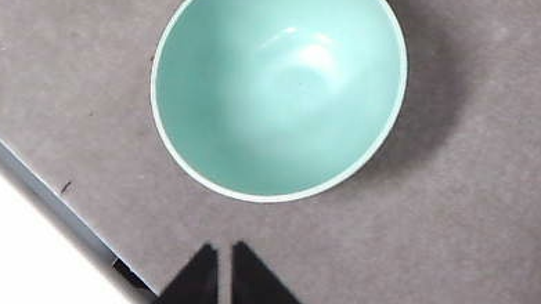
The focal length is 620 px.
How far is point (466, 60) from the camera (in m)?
0.313
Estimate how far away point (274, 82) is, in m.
0.341
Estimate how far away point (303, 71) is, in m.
0.337
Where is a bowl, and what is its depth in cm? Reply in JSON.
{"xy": [280, 67], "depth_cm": 34.2}
